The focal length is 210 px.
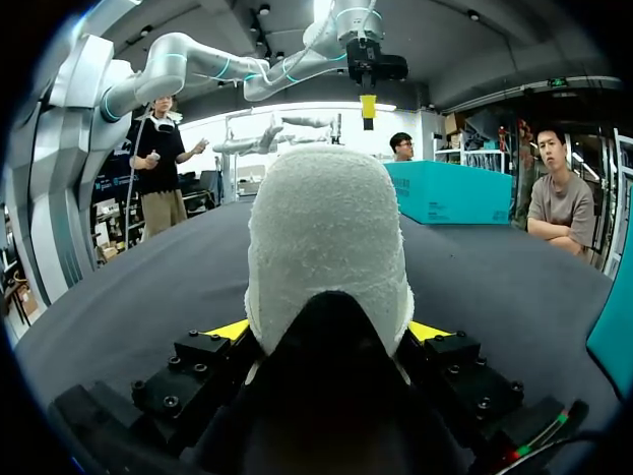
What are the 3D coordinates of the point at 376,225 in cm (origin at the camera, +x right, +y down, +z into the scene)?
(1.9, -0.4, 6.7)

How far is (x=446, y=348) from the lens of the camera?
0.201 ft

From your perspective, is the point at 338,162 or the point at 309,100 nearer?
the point at 338,162

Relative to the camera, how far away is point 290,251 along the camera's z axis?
0.068 m

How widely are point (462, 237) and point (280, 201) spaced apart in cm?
38.5

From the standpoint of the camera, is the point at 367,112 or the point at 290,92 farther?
the point at 290,92

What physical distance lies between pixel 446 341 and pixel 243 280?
0.205m

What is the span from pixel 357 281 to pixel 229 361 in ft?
0.195

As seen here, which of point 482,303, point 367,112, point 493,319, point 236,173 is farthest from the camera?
point 236,173

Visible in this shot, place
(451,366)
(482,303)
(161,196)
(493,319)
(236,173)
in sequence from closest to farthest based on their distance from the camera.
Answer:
(451,366) < (493,319) < (482,303) < (161,196) < (236,173)

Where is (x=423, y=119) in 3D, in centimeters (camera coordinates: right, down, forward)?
(251.4, -287.8, 411.7)

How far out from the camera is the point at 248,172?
4.458 metres

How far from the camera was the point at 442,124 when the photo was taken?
4057mm

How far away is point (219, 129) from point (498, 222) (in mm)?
5448

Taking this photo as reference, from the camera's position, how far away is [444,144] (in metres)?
4.086

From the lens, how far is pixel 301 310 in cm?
6.8

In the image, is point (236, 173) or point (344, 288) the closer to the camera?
point (344, 288)

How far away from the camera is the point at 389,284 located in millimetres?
70

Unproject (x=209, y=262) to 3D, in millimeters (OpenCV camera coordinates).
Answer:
(-149, 34, 270)

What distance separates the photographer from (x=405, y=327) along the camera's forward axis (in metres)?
0.079

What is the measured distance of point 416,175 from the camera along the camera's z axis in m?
0.435

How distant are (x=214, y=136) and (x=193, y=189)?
3.112m

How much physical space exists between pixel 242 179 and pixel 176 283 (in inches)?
188.18
